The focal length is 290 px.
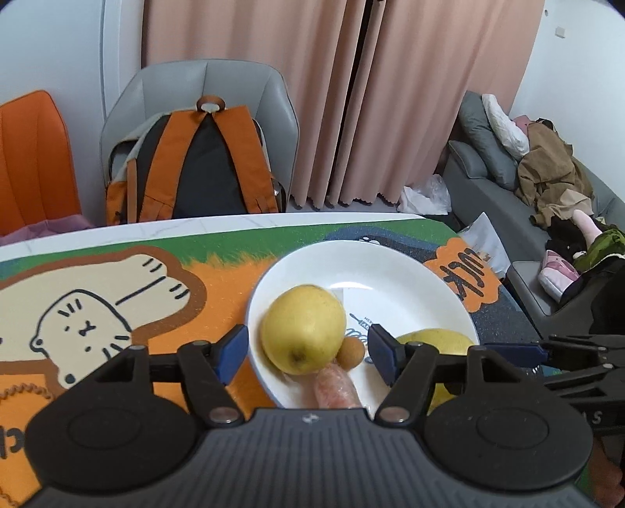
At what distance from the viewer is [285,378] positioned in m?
0.195

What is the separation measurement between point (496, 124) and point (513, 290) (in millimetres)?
1280

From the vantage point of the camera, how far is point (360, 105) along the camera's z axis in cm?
133.7

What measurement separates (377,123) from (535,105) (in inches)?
62.30

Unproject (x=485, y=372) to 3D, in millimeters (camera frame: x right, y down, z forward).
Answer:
(57, 37, 77)

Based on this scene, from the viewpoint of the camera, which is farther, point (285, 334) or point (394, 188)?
point (394, 188)

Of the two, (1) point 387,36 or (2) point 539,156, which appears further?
(2) point 539,156

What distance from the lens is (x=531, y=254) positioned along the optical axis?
1.212 metres

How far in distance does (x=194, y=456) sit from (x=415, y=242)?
392 mm

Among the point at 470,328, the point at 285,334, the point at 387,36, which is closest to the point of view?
the point at 285,334

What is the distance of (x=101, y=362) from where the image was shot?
19.2 centimetres

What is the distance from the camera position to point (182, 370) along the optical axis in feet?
0.260

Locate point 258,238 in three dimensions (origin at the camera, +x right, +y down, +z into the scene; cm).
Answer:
(-6.0, -2.6, 34.2)

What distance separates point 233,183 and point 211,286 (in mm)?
315

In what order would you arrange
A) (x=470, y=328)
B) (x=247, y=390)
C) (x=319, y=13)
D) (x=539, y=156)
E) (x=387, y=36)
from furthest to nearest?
1. (x=539, y=156)
2. (x=387, y=36)
3. (x=319, y=13)
4. (x=470, y=328)
5. (x=247, y=390)

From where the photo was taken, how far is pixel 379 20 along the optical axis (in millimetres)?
1010

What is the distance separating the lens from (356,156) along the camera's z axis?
1573 mm

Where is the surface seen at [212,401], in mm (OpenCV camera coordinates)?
(-24, 35, 63)

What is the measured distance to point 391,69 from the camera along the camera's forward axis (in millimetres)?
1227

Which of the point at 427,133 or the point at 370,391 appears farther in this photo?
the point at 427,133

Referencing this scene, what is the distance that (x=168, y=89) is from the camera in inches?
21.43

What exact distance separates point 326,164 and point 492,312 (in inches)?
53.87

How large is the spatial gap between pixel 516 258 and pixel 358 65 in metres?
1.324
